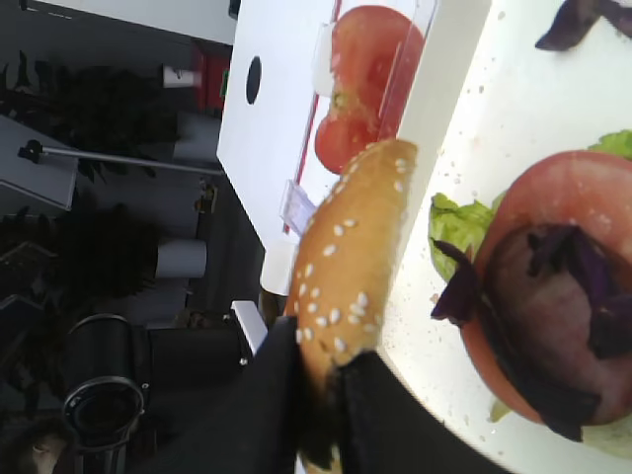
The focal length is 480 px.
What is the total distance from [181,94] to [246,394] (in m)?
3.315

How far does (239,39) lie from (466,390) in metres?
0.602

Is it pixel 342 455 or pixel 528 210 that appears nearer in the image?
pixel 342 455

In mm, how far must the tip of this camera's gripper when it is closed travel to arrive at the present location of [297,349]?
21

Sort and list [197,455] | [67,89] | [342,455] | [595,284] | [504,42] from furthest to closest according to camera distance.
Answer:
[67,89] > [504,42] > [595,284] > [342,455] > [197,455]

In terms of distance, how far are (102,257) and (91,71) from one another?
1308mm

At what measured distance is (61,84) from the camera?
2.913m

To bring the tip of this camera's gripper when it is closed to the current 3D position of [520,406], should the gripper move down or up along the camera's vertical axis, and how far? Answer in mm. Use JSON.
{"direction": "down", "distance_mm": 29}

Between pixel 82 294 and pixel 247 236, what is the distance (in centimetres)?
145.2

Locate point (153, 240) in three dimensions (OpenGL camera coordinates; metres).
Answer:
(-1.235, -0.137, -3.616)

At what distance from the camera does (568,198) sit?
0.154m

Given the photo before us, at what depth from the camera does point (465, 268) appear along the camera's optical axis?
0.167 meters

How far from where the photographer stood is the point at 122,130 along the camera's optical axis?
3.073m

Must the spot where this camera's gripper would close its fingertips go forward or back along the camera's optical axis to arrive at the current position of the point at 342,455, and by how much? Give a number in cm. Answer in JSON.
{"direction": "back", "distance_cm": 3.1}

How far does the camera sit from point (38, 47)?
2848mm

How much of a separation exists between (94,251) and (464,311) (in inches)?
146.07

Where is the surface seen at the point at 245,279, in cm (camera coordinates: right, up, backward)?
(-44.6, -35.1, -292.6)

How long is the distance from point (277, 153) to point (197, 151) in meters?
2.915

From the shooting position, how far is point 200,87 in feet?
5.500

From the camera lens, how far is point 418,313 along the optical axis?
26.6 cm

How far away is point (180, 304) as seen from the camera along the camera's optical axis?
3.796 m

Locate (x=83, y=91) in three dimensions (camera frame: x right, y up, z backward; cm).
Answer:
(-143.0, 79.5, -295.6)

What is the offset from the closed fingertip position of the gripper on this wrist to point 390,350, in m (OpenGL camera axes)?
(0.043, -0.043, -0.169)

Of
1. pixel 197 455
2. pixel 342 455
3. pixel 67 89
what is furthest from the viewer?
pixel 67 89

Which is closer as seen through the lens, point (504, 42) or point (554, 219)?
point (554, 219)

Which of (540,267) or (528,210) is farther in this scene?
(528,210)

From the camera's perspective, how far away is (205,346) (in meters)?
0.454
